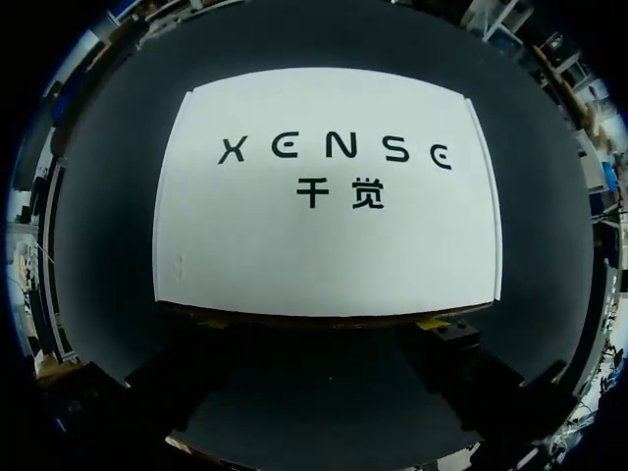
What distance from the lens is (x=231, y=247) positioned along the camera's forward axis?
0.11 m

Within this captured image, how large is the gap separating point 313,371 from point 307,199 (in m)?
0.12

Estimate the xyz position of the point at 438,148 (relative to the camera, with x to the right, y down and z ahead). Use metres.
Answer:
(0.079, -0.064, 0.115)

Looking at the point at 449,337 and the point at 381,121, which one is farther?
the point at 381,121

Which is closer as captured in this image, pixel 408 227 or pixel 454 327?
pixel 454 327

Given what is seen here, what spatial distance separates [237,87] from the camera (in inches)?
4.74

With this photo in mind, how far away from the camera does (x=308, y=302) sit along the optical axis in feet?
0.36

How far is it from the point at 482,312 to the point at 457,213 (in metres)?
0.09

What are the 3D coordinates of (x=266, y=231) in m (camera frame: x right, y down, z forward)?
(-0.031, -0.006, 0.110)

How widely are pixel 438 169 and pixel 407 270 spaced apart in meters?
0.07

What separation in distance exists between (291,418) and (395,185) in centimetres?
19.1

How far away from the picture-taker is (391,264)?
4.28 inches

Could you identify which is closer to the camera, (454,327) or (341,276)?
(454,327)

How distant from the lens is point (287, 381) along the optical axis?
0.13 meters

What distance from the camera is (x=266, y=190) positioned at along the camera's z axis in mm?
111

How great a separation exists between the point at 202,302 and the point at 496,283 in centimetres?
20.7

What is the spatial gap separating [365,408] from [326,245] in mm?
137

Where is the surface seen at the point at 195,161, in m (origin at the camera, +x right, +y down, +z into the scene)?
(-0.086, -0.055, 0.113)

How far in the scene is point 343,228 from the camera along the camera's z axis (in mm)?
110

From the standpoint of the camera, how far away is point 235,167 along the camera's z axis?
0.368 feet

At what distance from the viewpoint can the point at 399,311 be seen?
0.353 ft
